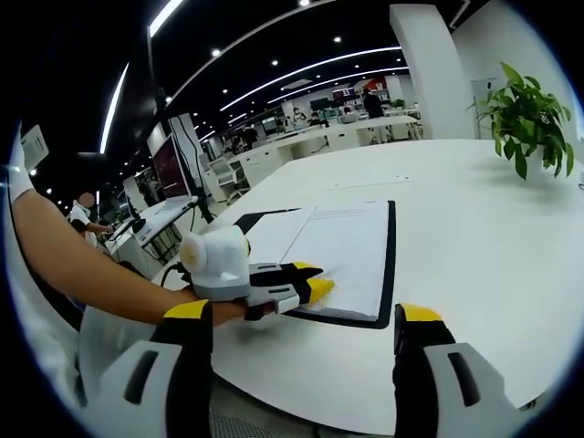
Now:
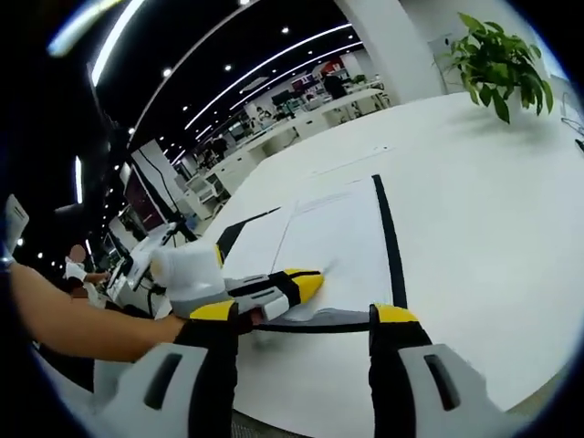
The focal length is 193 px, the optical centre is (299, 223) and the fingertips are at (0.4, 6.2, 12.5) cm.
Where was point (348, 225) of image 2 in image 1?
[357, 239]
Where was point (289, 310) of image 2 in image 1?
[298, 307]
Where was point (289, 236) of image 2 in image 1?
[303, 236]
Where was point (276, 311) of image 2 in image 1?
[286, 307]
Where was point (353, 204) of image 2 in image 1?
[365, 222]
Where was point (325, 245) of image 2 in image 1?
[334, 250]
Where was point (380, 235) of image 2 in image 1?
[381, 256]
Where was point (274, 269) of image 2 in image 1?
[284, 260]
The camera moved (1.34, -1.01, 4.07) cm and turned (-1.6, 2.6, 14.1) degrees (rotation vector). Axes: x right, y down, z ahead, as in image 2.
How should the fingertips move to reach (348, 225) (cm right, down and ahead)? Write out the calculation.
Same point in image 1: (357, 239)
Lens distortion: small
Without the rotation = (357, 239) rotated by (1.6, -2.6, -14.1) degrees = (349, 220)
Parallax in y = 220 - 225 = -5 px, too small to triangulate
Estimated depth: about 30.3 cm
Right of the camera = (x - centre x) * depth / focal length = (348 - 299) * 30.3 / 193 = 7.7 cm
Down from the camera = (y - centre y) * depth / focal length = (225 - 223) * 30.3 / 193 = 0.3 cm
From the fingertips = (right, down, depth) - fingertips = (7.7, 0.3, 30.3) - (0.4, 6.2, 12.5) = (7.3, -5.9, 17.8) cm
If I closed now, would that point be between the fingertips? no
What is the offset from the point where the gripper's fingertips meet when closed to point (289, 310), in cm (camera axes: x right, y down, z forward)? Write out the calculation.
Same point in image 1: (298, 307)
Lens distortion: too large to triangulate
Estimated depth: about 23.1 cm
Right of the camera: about -1.3 cm
Down from the camera: about 11.2 cm
From the fingertips = (right, down, depth) - fingertips = (-1.3, 11.2, 23.1) - (0.4, 6.2, 12.5) = (-1.7, 5.0, 10.6) cm
If I closed now, would that point be between the fingertips? no
